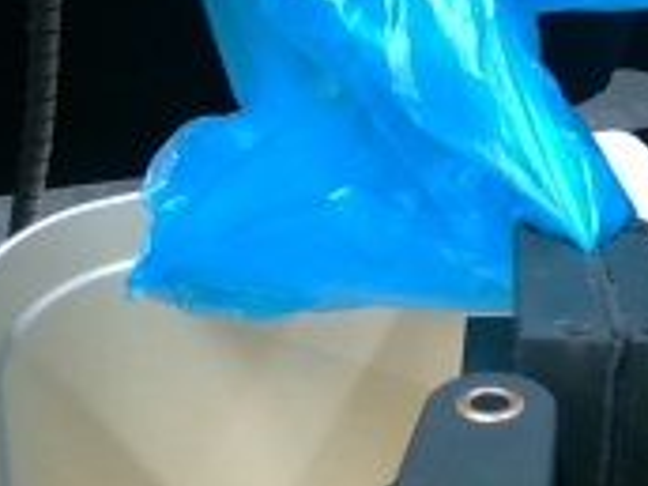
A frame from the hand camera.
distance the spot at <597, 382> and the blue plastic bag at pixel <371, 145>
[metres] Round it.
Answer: 0.06
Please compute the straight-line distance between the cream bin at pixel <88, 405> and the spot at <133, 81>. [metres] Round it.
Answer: 1.06
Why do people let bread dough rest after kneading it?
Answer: Resting lets the gluten relax and gives the yeast time to make the dough rise.
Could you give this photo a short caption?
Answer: Blue plastic bag over a cream bin
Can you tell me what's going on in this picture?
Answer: A shiny, translucent blue plastic bag hangs over the rim of a cream-coloured container, with dark gripper parts at the lower right.
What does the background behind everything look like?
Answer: The background is mostly very dark, with some patches of grey.
